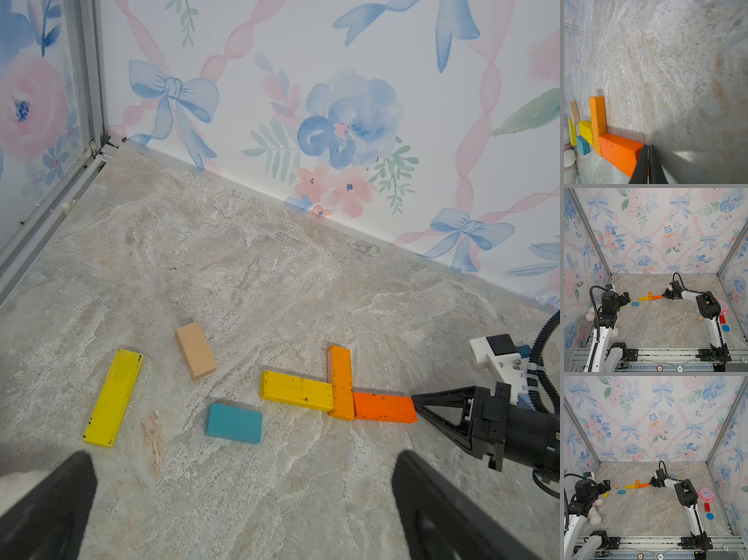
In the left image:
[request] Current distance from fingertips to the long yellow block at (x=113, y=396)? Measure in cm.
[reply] About 26.4 centimeters.
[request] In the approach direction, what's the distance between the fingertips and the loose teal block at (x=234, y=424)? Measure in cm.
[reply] About 17.3 centimeters.
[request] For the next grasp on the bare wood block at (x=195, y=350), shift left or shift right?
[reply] Left.
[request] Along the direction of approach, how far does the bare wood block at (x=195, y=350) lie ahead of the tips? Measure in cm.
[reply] About 23.0 centimeters.
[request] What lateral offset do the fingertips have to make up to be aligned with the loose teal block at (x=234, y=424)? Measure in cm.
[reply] 1.3 centimeters to the left.
